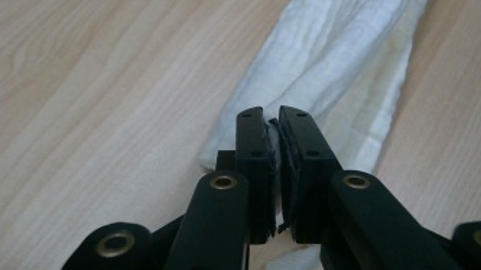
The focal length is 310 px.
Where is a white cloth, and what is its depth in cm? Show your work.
Position in the image: (328, 70)
Endpoints: (264, 45), (400, 92)
Size in pixels = sqrt((400 - 264)^2 + (92 - 45)^2) = 144 px
Physical size: about 8.0 cm
Distance = focal length * physical size / size in pixels = 310 * 8.0 / 144 = 17.2 cm
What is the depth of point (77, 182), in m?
0.150
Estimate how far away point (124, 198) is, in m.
0.148
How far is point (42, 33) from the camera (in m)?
0.190
